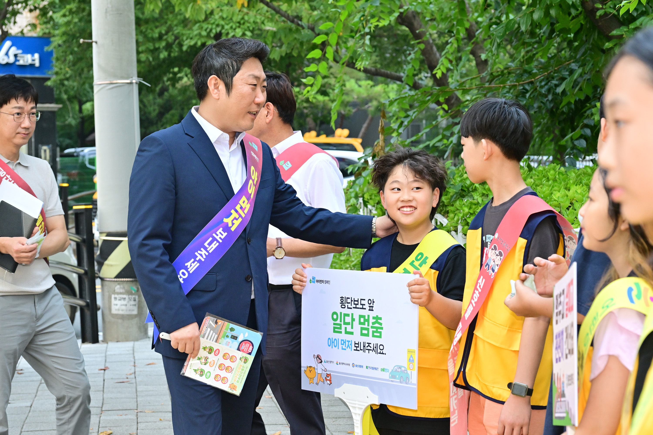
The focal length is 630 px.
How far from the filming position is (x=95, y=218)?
13367 mm

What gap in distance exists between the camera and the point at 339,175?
3.38 metres

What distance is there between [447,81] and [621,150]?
6.67m

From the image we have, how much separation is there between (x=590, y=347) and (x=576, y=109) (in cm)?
393

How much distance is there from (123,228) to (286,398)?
3568 mm

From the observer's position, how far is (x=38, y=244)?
3229 mm

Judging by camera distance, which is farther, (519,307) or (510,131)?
(510,131)

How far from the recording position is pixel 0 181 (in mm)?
3191

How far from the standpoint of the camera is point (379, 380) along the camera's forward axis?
2506mm

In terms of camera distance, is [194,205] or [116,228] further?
[116,228]

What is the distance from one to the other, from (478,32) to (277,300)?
9.73 feet

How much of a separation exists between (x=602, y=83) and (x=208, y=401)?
3.30 meters

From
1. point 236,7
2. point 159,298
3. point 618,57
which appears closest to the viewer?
point 618,57

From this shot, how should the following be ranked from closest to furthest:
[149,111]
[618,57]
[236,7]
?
[618,57]
[236,7]
[149,111]

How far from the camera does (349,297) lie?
258 cm

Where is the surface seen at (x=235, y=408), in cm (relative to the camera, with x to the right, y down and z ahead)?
(-38, 81, 268)

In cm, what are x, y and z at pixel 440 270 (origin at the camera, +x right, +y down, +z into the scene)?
(47, 21, 258)

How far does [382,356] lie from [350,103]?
91.5 feet

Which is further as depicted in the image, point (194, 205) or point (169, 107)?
point (169, 107)

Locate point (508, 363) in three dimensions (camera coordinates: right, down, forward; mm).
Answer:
(634, 510, 2203)

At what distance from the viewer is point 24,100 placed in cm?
333

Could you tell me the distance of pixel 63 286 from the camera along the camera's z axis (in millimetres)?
7020

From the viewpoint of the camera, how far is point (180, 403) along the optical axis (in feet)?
8.04
